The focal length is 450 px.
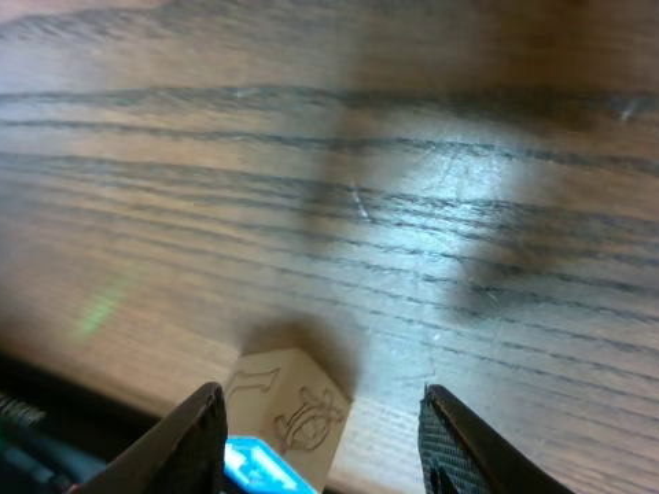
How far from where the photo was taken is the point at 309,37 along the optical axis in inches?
2.92

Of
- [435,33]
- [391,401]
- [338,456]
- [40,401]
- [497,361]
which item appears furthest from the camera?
[40,401]

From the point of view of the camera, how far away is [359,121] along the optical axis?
0.266ft

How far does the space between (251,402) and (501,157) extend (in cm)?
9.3

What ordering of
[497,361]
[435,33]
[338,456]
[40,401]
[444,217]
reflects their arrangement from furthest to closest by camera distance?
[40,401] > [338,456] > [497,361] > [444,217] > [435,33]

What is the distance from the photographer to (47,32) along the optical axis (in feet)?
0.301

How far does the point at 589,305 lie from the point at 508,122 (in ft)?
0.140

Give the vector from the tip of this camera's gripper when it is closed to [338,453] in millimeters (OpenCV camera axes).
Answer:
(5, 45, 76)

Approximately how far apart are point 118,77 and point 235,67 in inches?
1.15

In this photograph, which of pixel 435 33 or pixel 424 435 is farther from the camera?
pixel 424 435

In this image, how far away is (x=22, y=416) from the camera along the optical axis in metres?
0.203

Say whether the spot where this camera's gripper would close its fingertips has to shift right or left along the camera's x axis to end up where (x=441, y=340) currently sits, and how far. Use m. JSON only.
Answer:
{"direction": "right", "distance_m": 0.030}

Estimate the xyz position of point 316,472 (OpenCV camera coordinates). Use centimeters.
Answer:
(-0.4, 6.4, 12.7)

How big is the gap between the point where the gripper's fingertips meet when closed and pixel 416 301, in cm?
3.3

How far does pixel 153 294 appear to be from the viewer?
14.4 centimetres

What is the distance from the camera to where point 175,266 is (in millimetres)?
130

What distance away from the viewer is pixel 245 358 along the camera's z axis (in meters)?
0.146

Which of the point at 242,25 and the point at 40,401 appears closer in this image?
the point at 242,25

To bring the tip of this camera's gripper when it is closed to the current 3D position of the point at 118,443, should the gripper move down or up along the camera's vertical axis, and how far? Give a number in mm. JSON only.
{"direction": "down", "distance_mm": 58}

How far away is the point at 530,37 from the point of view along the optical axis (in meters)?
0.064

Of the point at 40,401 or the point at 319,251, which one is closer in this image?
the point at 319,251

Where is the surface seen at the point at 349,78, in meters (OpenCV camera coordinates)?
(0.003, -0.029, 0.077)

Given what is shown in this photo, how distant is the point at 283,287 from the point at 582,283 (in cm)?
6.9

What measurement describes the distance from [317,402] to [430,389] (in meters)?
0.052

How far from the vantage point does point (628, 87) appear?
0.063 metres

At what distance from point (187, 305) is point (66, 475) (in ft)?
0.461

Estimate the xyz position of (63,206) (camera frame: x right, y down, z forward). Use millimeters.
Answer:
(-79, -12, 130)
